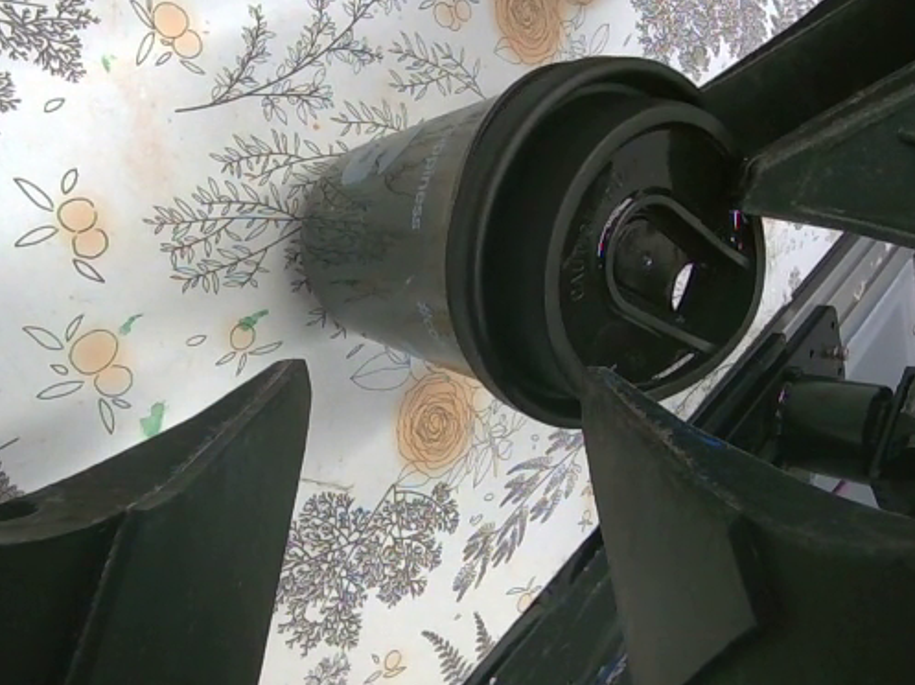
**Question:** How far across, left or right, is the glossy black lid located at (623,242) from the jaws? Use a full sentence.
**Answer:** Measured left/right from the fingertips, the glossy black lid located at (623,242) sits 4.0 centimetres to the right.

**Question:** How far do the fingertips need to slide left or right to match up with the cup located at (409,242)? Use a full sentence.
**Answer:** With respect to the gripper tips, the lateral displacement of the cup located at (409,242) is 0.8 centimetres to the left.

